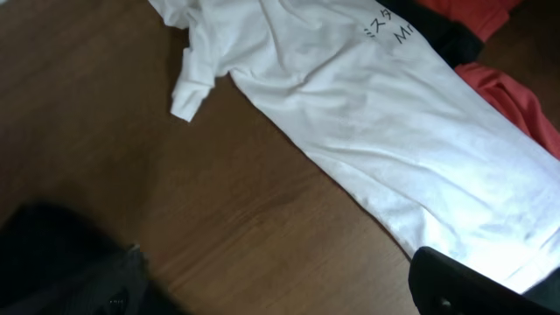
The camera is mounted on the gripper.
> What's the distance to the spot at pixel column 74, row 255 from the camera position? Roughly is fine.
Around 31 cm.
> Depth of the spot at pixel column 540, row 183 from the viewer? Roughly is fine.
Around 29 cm.
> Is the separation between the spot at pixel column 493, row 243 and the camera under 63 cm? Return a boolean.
True
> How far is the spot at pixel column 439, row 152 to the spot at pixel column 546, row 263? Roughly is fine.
Around 15 cm.
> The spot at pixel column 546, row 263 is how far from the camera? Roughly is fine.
Around 29 cm.
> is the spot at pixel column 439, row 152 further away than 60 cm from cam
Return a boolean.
False
